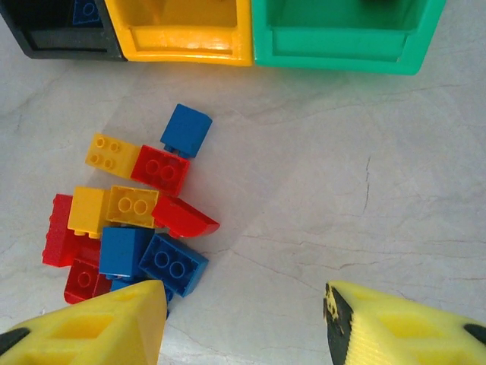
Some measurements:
**Question:** Farther from the gripper's fingertips: the yellow bin located at (178,30) or the red lego located at (159,169)?
**Answer:** yellow bin

**Question:** In terms of the image's left and right, which way does the green bin located at (372,36) go to reach the red lego located at (159,169)?
**Answer:** left

**Question:** Is it at most 9 cm in a straight line from the gripper's fingertips to the blue lego located at (187,127)? Reply YES or NO.
**Answer:** NO

**Question:** Picture-wise, does getting the red lego located at (159,169) to the green bin located at (372,36) require moving it down or up?
**Answer:** up

